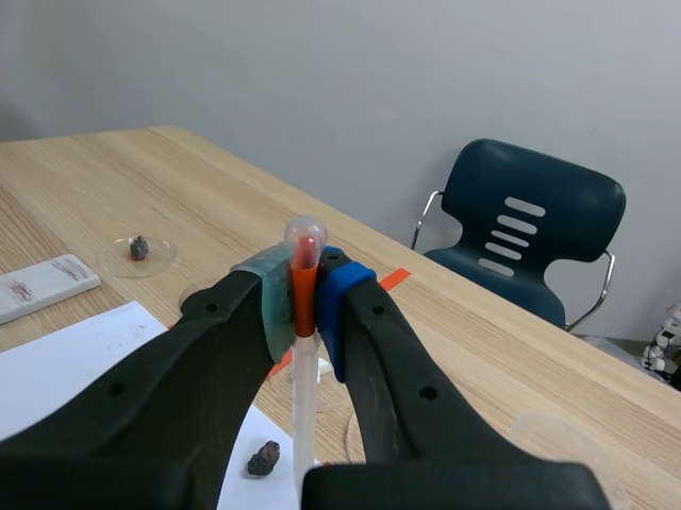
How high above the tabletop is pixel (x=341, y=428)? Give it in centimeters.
0.0 cm

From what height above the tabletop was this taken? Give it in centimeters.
33.9 cm

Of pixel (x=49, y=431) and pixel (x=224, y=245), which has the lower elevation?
Pixel (x=224, y=245)

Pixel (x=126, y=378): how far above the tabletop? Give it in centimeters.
28.1 cm

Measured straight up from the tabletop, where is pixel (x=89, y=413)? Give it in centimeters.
28.2 cm

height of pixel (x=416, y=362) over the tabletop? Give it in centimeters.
28.7 cm

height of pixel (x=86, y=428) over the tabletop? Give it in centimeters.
28.3 cm

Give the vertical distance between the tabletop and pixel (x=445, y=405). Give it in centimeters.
28.9 cm

